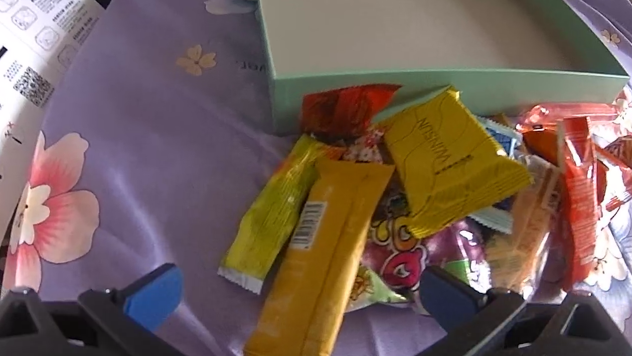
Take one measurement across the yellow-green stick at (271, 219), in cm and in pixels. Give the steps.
Actual size ≈ 10.6 cm
Edge pixels: (234, 282), (319, 141)
Size in pixels = √((319 − 234)² + (282 − 141)²) = 165 px
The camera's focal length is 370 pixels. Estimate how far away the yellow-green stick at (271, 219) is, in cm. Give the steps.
Depth = focal length × actual size ÷ size in pixels = 370 × 10.6 ÷ 165 = 23.8 cm
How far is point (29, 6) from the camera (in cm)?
37.9
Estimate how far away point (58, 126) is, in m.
0.286
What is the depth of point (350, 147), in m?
0.252
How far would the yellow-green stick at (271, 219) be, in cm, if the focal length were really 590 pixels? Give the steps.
Depth = focal length × actual size ÷ size in pixels = 590 × 10.6 ÷ 165 = 37.9 cm
